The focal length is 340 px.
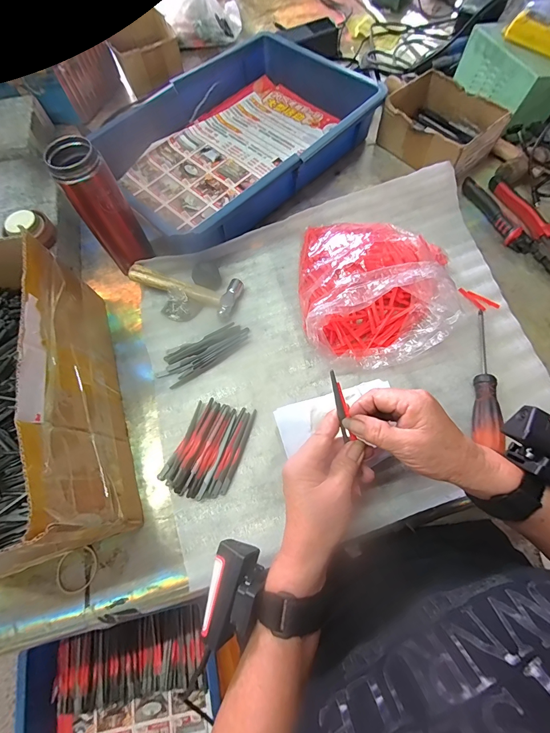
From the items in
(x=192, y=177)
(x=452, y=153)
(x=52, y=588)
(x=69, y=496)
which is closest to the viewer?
(x=69, y=496)

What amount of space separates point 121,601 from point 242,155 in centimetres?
67.1

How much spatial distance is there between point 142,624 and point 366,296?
24.27 inches

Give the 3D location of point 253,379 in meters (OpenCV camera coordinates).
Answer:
(-0.028, 0.017, 0.435)

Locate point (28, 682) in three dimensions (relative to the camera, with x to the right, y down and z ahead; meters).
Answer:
(-0.363, 0.466, 0.499)

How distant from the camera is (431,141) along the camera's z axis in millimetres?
519

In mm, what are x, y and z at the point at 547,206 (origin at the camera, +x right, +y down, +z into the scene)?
(428, -252, 533)

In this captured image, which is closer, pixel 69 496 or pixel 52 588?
pixel 69 496

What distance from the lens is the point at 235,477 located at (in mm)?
391

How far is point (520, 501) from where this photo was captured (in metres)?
0.264

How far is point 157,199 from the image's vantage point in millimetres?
568

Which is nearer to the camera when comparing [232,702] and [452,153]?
[232,702]

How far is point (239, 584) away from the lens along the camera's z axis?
0.858 feet

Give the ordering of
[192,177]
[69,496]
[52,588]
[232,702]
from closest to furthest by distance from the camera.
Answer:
1. [232,702]
2. [69,496]
3. [52,588]
4. [192,177]

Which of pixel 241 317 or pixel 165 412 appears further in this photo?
pixel 241 317

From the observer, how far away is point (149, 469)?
40.0cm

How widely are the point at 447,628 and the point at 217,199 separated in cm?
59.4

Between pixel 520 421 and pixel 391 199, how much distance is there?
39.3cm

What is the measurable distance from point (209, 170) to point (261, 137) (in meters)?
0.121

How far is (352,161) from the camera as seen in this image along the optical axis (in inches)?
23.17

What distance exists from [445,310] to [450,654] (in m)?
0.303

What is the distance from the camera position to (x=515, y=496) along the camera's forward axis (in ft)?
0.868

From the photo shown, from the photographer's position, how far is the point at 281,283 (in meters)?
0.490
